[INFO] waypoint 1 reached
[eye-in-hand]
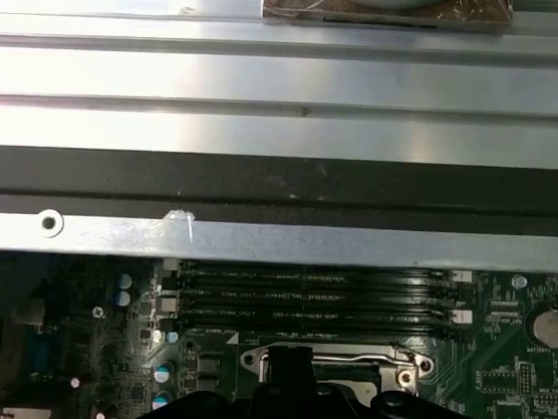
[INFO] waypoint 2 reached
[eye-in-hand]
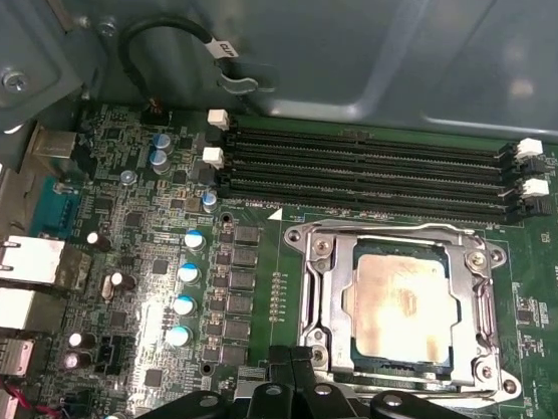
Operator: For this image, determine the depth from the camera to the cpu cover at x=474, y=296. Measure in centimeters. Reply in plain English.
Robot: The camera is separated from the cpu cover at x=474, y=296 by 17.4 centimeters.
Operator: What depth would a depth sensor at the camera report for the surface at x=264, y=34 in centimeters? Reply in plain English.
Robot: From where the picture was taken, the surface at x=264, y=34 is about 16.0 centimeters away.
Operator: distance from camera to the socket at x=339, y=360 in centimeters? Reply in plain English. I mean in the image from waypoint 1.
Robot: From the lens, the socket at x=339, y=360 is about 20.9 centimeters away.
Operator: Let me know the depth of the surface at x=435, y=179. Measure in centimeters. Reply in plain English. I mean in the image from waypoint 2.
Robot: The surface at x=435, y=179 appears at a camera distance of 19.8 centimeters.
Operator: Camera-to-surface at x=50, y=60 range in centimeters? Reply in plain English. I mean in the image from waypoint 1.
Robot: The surface at x=50, y=60 is at a depth of 24.6 centimeters.
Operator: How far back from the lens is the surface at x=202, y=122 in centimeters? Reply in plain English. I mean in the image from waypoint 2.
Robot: The surface at x=202, y=122 has a depth from the camera of 20.3 centimeters.
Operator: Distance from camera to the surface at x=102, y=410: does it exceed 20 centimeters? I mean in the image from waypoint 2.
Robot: No
